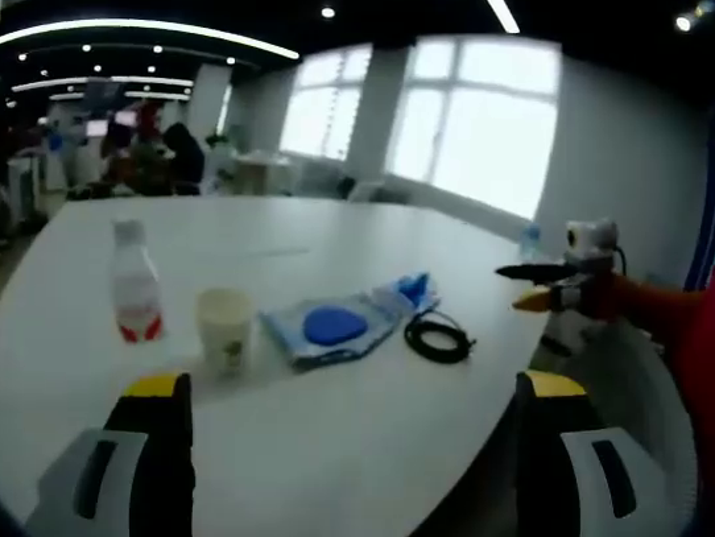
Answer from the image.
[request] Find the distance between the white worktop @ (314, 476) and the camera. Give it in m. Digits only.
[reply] 0.192
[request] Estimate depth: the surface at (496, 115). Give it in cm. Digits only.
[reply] 209.7
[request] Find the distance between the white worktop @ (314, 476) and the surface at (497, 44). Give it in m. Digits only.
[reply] 3.285
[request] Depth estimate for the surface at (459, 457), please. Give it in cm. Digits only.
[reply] 23.3
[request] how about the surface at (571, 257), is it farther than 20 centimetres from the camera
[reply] Yes.
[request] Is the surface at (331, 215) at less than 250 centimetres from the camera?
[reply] Yes.
